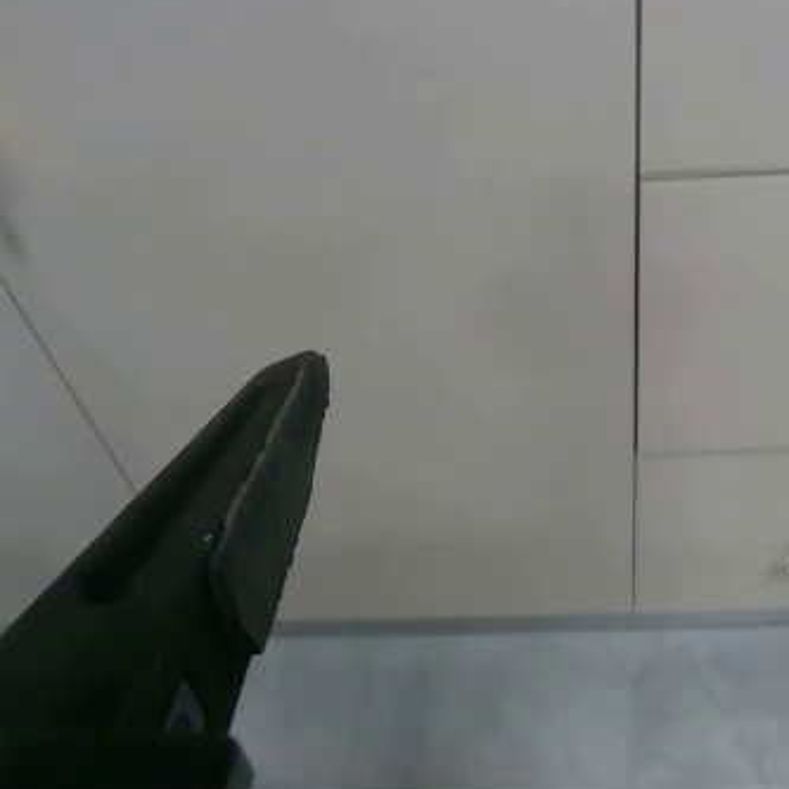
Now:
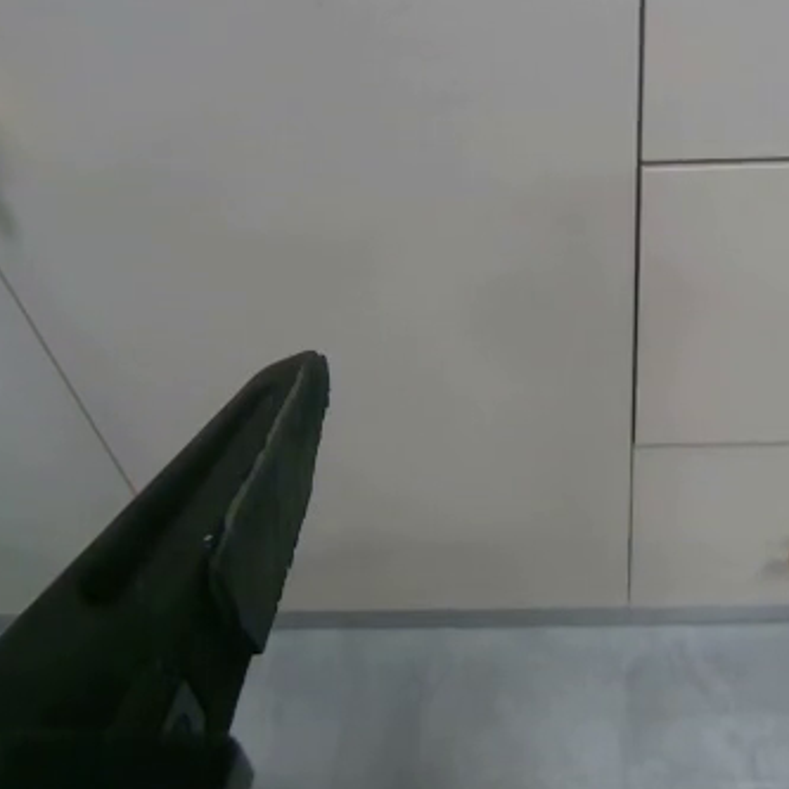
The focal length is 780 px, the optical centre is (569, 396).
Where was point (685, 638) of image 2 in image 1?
[690, 641]
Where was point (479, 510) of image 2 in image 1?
[484, 518]
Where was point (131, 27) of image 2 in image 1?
[135, 51]
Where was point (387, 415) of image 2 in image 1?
[391, 426]
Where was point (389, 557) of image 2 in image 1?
[396, 565]
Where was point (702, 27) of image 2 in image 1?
[698, 43]
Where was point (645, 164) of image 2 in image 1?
[644, 179]
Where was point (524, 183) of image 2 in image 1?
[524, 198]
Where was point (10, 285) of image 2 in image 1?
[19, 303]
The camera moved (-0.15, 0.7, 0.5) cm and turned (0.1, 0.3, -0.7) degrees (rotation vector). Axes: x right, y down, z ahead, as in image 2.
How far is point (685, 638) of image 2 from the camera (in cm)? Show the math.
In image 1: (690, 641)
Lens distortion: small
With the camera's turn undone = (690, 641) rotated by (-0.1, -0.3, 0.7) degrees = (683, 644)
Disparity in y = 644 - 638 = 6 px, too small to triangulate
Depth by eye: about 73.6 cm
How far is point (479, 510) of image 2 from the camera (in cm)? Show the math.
In image 1: (484, 518)
Lens distortion: small
With the camera's turn undone = (484, 518) rotated by (-0.1, -0.3, 0.7) degrees = (478, 518)
Disparity in y = 518 - 510 = 8 px, too small to triangulate
Depth by eye: about 60.2 cm
